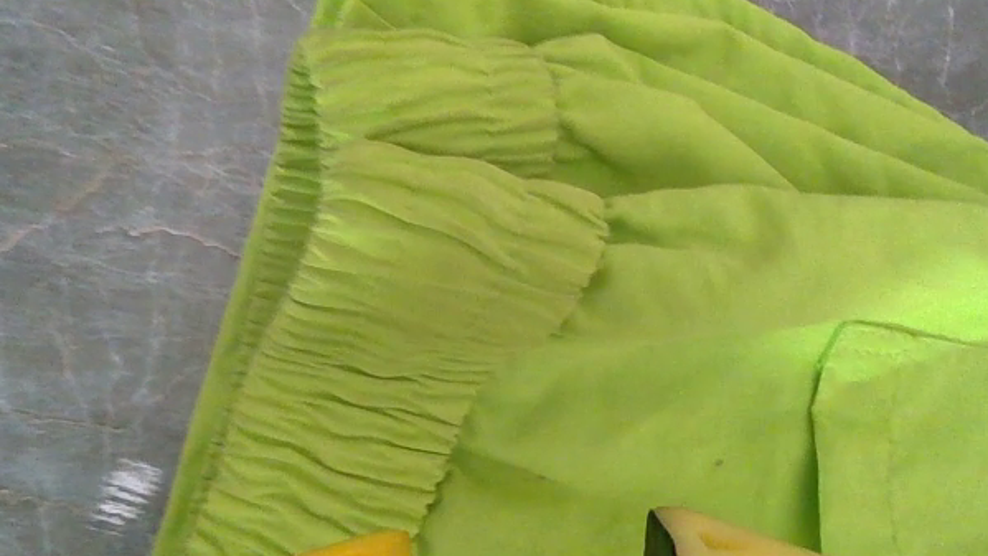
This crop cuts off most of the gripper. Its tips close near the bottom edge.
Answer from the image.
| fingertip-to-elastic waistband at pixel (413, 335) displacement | Left 25 mm, up 4 mm, forward 56 mm |
